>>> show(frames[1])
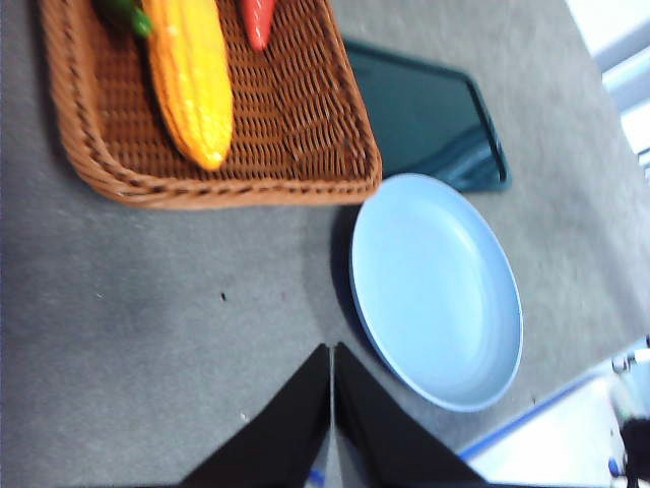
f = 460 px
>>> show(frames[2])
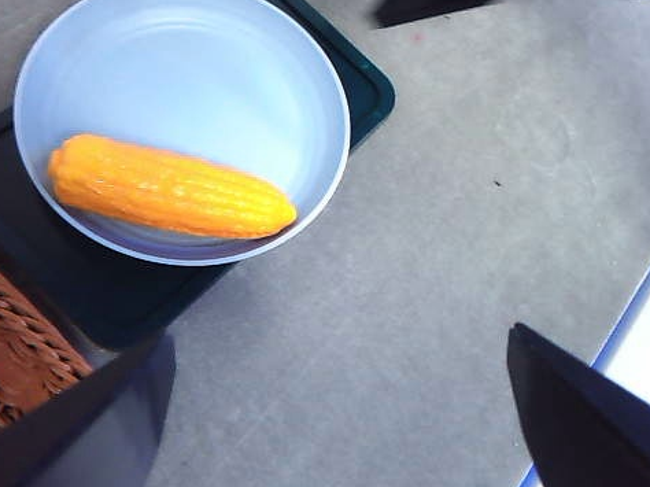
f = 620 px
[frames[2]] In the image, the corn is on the left.
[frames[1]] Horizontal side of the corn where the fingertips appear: right
